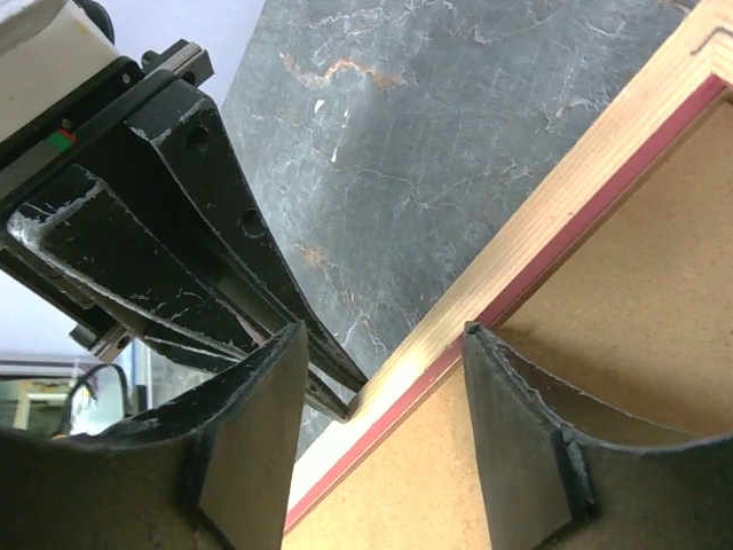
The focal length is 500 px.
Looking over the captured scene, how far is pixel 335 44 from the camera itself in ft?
0.978

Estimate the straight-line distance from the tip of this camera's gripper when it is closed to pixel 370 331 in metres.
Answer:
0.073

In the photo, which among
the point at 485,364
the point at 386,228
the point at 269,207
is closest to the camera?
the point at 485,364

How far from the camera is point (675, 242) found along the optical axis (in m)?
0.112

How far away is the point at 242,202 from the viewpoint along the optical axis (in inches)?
6.05

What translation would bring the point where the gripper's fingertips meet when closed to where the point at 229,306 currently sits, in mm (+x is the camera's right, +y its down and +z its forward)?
(-48, -8, 7)

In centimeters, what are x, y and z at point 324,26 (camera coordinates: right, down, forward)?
(-2.6, -15.6, 31.2)

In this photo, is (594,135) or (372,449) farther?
(372,449)

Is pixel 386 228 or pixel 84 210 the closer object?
pixel 84 210

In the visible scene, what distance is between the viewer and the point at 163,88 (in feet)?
0.439

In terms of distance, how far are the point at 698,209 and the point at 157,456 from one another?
4.65 inches

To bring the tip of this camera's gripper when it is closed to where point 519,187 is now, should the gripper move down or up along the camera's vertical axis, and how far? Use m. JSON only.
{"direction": "up", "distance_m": 0.047}

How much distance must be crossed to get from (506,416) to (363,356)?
0.140 m

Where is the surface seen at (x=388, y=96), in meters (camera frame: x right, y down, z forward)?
(0.011, -0.086, 0.240)

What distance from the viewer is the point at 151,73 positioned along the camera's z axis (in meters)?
0.140

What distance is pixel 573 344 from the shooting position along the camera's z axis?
0.426 feet

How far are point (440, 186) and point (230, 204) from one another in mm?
86

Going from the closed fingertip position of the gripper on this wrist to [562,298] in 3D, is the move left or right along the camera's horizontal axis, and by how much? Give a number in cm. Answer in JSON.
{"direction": "right", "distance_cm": 4.9}

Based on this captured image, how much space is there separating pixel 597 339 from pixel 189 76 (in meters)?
0.136

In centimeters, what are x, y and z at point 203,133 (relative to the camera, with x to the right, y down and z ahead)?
(-4.4, -3.8, 13.6)

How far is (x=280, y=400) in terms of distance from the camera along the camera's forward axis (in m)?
0.104

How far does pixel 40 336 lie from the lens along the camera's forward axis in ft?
2.522

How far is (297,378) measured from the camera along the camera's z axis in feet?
0.404

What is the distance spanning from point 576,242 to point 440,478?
88 mm

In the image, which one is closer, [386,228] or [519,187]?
[519,187]

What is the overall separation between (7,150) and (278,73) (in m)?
0.274

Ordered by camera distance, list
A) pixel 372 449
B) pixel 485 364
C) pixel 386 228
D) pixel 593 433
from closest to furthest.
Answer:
pixel 593 433 < pixel 485 364 < pixel 372 449 < pixel 386 228
